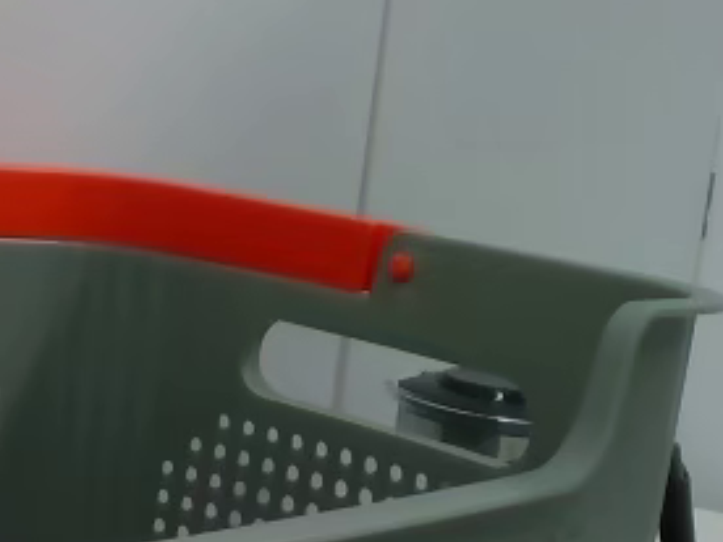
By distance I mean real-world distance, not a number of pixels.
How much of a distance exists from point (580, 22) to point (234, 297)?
1.163ft

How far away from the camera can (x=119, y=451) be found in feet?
1.77

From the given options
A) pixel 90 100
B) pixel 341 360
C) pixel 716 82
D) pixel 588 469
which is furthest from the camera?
pixel 716 82

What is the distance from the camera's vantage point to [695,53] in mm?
925

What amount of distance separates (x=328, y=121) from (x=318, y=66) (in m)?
0.03

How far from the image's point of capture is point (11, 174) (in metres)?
0.53

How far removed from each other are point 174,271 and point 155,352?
0.092ft

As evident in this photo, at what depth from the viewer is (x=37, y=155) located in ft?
1.82

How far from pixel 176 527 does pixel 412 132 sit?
0.25 m

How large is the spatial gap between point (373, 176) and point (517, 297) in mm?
254

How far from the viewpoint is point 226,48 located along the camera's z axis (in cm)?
61.5

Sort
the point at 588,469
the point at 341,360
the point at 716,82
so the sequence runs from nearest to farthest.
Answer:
the point at 588,469, the point at 341,360, the point at 716,82

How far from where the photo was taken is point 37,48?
0.54 m

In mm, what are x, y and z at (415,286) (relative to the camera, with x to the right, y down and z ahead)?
(16, 5, 483)

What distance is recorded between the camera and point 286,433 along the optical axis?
1.679ft

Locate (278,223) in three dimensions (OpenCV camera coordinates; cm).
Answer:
(-2.7, -1.5, 51.9)

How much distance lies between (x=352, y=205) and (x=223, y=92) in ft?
0.32

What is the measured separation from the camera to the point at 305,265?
20.10 inches

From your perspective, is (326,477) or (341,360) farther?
(341,360)

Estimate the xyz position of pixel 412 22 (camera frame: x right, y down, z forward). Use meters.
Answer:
(0.023, -0.110, 0.701)

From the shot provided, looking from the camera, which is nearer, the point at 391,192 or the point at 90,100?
the point at 90,100

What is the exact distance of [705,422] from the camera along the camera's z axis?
39.40 inches

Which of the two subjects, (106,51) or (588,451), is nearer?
(588,451)
